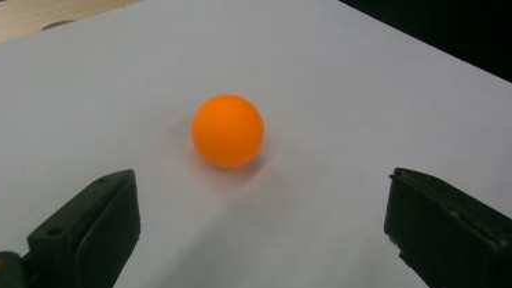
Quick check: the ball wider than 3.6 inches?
No.
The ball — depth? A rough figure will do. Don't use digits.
Six inches.
